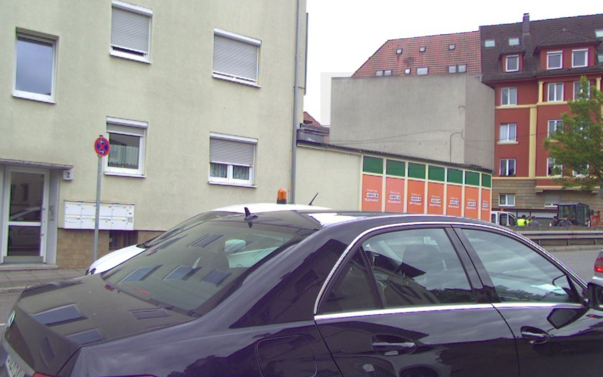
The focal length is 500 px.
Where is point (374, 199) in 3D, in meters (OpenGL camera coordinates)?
(2.58, -0.38, -18.14)

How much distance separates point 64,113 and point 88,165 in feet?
4.31

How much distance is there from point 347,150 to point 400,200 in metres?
3.11

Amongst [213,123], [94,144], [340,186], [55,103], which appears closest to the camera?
[94,144]

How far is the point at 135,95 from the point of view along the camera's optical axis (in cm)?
1265

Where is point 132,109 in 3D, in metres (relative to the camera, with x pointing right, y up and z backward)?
(-4.38, 1.97, -12.57)

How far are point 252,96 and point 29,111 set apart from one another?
20.7 feet

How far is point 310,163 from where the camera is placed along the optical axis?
53.8ft

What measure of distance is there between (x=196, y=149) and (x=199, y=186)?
0.99 metres

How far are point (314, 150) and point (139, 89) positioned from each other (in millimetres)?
6112

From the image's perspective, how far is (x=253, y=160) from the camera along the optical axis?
1497 cm

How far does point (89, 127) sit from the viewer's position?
38.9 feet

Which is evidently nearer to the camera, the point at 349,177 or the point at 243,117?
the point at 243,117

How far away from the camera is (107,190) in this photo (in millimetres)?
12111

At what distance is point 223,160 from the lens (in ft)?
47.7

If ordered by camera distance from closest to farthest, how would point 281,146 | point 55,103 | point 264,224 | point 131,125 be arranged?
point 264,224
point 55,103
point 131,125
point 281,146

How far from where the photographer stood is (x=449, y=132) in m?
57.1

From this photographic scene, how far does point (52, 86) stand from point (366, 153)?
34.5ft

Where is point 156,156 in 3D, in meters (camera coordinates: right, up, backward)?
(-3.87, 0.82, -12.96)

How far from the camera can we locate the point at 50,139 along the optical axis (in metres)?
11.3

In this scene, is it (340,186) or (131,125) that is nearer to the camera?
(131,125)

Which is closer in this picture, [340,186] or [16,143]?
[16,143]

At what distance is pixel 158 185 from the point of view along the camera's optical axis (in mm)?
12984
